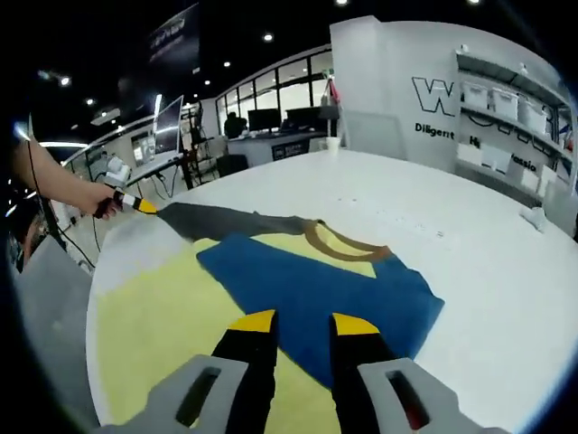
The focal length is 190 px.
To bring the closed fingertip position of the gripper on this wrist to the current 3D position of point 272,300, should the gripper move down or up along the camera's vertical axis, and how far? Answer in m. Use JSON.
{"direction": "down", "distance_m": 0.026}

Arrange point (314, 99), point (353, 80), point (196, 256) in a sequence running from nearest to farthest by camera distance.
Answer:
point (196, 256)
point (353, 80)
point (314, 99)

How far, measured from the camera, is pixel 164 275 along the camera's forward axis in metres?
0.232

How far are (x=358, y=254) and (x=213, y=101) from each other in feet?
23.138

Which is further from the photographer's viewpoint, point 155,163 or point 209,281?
point 155,163

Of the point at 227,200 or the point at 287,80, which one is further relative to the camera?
the point at 287,80

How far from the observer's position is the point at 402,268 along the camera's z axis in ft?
0.718

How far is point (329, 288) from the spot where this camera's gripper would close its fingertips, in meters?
0.083

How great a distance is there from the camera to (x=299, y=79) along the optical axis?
10.306 ft

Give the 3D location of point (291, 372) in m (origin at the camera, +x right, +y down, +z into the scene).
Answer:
(-0.007, 0.125, 0.129)

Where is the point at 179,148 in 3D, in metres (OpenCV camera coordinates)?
(-0.458, -0.296, 0.579)

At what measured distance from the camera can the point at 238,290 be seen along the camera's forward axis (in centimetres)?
21.0

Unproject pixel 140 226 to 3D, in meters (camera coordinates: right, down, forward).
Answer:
(-0.445, 0.000, 0.398)

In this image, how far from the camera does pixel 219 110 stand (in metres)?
5.296

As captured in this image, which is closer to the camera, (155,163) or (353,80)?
(155,163)

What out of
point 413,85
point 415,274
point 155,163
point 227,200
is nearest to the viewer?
point 415,274

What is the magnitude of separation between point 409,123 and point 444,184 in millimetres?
1979

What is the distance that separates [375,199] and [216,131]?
260.27 inches

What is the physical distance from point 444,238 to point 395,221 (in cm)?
10.4

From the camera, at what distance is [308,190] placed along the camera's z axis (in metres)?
0.483

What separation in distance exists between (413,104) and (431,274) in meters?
2.480

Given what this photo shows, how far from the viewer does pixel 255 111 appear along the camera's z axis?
2.447 m

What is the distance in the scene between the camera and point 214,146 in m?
4.091

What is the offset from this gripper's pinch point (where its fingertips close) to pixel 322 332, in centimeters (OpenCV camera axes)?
(1.1, 4.5, 3.3)

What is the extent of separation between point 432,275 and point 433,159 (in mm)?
2369

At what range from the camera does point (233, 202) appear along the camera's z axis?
1.498ft

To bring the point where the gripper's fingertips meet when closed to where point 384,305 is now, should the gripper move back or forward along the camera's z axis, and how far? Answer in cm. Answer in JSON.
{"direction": "forward", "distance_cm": 4.9}
